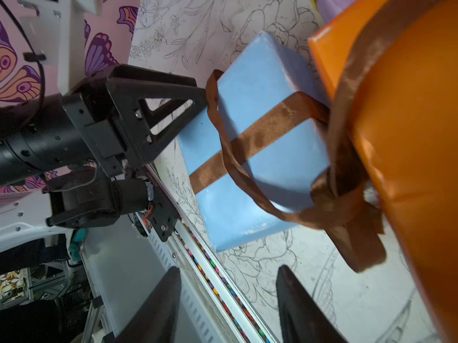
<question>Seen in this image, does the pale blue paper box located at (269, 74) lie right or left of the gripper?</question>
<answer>right</answer>
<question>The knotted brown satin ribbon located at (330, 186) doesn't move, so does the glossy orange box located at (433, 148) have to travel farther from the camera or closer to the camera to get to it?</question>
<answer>farther</answer>
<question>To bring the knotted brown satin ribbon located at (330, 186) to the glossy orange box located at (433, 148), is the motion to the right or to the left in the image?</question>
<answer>right</answer>
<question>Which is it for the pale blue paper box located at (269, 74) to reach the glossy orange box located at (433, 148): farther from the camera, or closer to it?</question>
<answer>closer</answer>
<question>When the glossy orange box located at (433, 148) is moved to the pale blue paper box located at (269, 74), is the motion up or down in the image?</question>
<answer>up</answer>
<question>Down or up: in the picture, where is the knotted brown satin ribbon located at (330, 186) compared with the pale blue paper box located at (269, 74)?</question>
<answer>down</answer>
